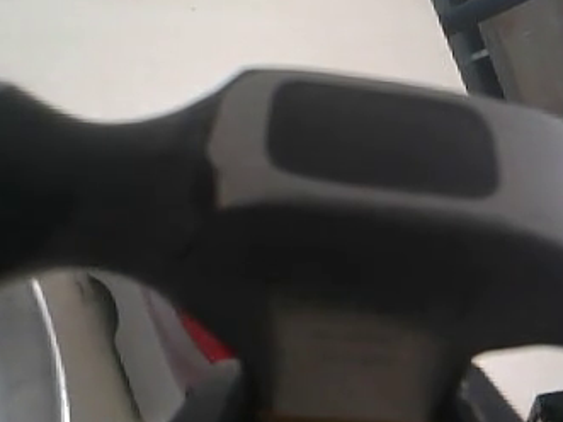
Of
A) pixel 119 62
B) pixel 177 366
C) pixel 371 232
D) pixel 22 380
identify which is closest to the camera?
pixel 371 232

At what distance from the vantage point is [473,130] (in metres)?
0.07

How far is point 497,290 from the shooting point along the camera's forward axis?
0.230 feet

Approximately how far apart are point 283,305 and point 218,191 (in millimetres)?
13

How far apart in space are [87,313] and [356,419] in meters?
0.24

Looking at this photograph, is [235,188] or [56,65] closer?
[235,188]

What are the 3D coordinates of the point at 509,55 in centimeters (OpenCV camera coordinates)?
(99.7, -68.2, 359.8)

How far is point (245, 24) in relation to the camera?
1.668ft

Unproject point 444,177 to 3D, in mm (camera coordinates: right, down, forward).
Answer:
(14, -3, 69)

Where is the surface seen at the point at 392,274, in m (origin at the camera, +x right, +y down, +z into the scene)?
(0.009, 0.005, 0.070)

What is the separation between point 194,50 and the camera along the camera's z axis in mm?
446

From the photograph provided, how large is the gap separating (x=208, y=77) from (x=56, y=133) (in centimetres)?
37.5

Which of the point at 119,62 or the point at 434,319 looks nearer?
the point at 434,319

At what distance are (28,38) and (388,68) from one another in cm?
41.4

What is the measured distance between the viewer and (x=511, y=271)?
6.9 centimetres

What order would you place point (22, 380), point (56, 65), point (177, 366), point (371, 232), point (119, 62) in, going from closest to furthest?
point (371, 232) → point (22, 380) → point (177, 366) → point (56, 65) → point (119, 62)

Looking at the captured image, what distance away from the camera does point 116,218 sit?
0.07 meters

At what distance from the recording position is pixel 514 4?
97.77 inches

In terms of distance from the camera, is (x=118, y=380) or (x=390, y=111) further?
(x=118, y=380)

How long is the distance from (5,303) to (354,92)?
8.50 inches

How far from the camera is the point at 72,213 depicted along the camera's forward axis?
0.07 metres

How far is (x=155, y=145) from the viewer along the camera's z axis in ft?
0.25

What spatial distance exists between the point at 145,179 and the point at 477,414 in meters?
0.05
